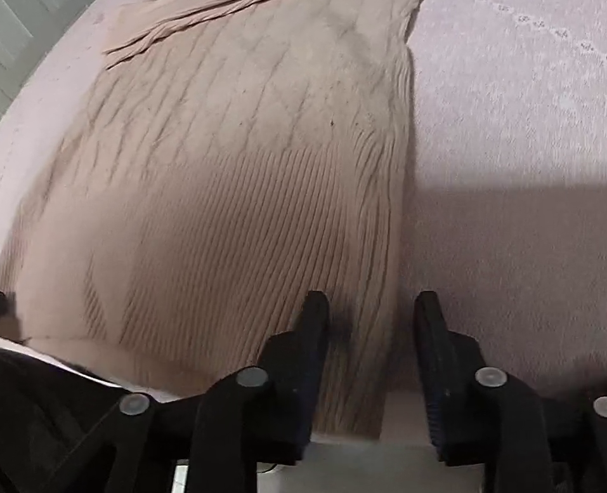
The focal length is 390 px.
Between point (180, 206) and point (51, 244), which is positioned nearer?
point (180, 206)

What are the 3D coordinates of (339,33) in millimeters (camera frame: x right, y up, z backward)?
(18, 128, -211)

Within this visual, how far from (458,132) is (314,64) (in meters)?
0.097

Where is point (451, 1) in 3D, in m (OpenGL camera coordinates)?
(0.088, 0.154, -0.198)

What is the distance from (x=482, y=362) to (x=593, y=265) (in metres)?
0.063

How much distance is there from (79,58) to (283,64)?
0.532 metres

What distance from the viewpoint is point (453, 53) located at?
176 mm

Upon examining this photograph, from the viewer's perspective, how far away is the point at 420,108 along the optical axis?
0.549ft

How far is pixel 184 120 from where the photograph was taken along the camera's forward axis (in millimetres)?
233

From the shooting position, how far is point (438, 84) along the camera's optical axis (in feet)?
0.556

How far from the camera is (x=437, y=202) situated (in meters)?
0.144

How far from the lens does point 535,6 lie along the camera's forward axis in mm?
169

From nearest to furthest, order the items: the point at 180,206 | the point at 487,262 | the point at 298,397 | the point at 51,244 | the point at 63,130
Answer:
1. the point at 298,397
2. the point at 487,262
3. the point at 180,206
4. the point at 51,244
5. the point at 63,130

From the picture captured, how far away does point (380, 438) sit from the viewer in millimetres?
118

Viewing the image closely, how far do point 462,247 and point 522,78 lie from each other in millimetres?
93

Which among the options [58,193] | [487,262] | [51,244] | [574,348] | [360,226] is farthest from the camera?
[58,193]

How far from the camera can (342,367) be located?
0.420 feet

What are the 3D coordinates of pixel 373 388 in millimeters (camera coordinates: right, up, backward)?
(22, -47, -122)

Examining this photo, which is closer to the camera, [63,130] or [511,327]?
[511,327]

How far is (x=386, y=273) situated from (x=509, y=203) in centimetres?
5.3

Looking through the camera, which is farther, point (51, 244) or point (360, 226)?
point (51, 244)

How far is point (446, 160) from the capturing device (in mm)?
150

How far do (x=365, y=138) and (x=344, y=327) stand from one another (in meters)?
0.081
